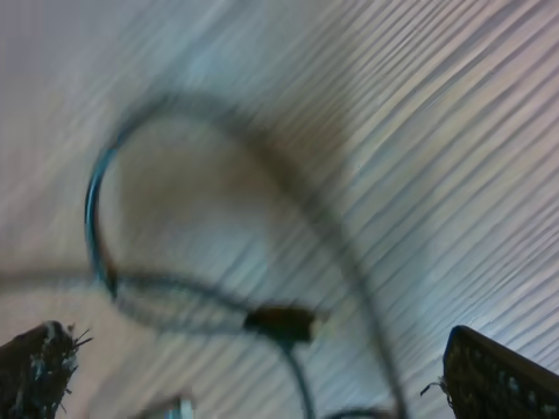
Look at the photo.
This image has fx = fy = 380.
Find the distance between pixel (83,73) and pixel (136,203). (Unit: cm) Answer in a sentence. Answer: From pixel (83,73) to pixel (136,203) it is 6.4 cm.
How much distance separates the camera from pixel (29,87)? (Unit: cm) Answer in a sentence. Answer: The camera is separated from pixel (29,87) by 16.8 cm.
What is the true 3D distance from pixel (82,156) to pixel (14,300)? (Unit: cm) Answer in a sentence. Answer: Pixel (82,156) and pixel (14,300) sit about 8.6 cm from each other.
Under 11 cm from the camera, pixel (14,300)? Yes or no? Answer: No.
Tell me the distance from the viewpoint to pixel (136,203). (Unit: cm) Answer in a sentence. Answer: The picture puts pixel (136,203) at a depth of 18.4 cm.
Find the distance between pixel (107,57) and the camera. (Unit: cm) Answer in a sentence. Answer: In this image, the depth of pixel (107,57) is roughly 16.8 cm.
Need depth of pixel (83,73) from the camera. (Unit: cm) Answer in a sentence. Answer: The distance between the lens and pixel (83,73) is 16.9 cm.
